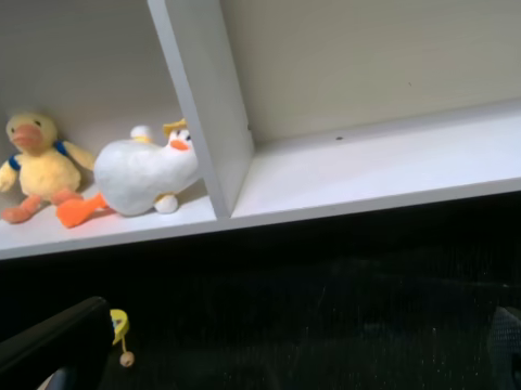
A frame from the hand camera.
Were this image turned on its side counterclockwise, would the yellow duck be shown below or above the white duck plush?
Below.
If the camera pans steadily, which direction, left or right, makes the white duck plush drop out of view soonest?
Right.
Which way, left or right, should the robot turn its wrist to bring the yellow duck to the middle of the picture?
Left.
